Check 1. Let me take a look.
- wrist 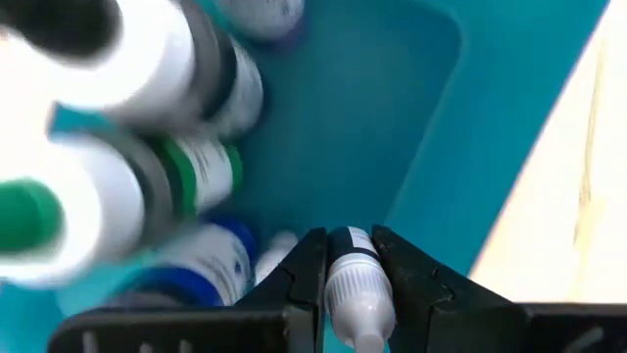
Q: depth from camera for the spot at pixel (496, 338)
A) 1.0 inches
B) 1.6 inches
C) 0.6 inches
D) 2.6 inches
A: B
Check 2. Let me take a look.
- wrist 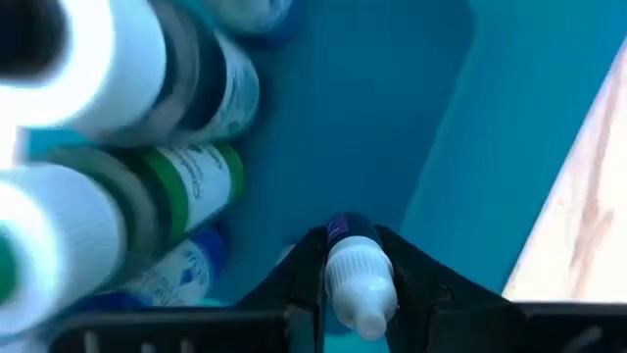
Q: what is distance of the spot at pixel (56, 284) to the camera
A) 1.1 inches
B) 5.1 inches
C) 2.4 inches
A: C
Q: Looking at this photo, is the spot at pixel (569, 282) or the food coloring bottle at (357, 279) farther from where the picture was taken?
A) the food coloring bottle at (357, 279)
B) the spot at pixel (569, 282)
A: B
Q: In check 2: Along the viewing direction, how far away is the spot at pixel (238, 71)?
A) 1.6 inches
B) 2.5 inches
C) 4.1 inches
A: C
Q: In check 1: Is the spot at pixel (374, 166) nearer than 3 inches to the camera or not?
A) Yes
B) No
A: B
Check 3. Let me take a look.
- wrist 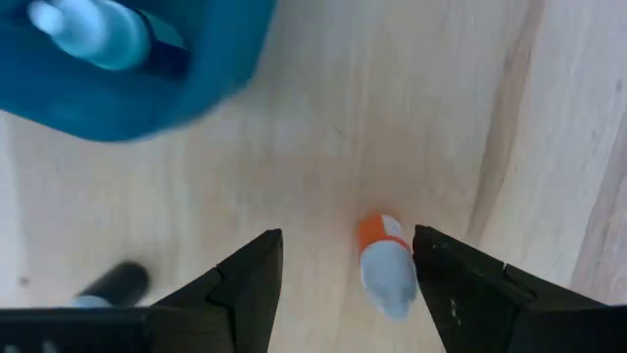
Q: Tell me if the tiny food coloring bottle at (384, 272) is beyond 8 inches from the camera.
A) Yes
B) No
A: B
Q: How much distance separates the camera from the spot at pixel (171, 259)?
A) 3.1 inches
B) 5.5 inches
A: B
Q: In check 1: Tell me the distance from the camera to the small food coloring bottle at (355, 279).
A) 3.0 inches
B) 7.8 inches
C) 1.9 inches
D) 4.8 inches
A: A
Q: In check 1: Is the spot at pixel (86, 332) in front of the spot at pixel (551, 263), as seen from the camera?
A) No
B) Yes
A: B
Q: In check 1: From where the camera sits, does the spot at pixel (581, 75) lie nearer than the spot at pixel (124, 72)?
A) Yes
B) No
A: B
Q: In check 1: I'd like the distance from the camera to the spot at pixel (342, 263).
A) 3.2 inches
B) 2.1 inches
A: A
